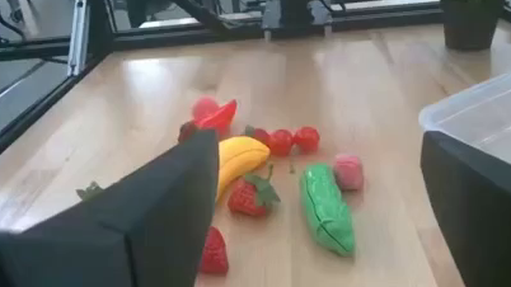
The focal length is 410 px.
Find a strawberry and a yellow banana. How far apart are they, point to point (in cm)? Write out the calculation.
Strawberry: pixel (214, 266), depth ≈ 28.4 cm
Yellow banana: pixel (242, 151), depth ≈ 38.2 cm
Gap in the image plane ≈ 6.5 cm
Depth gap = 38.2 - 28.4 = 9.8 cm
Straight-line distance = sqrt(gap in the image plane^2 + depth gap^2) = sqrt(6.5^2 + 9.8^2) = 11.8 cm
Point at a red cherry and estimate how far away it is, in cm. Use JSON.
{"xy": [306, 135], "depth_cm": 41.0}
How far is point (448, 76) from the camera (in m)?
0.544
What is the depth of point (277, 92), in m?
0.555
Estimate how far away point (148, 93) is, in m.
0.593
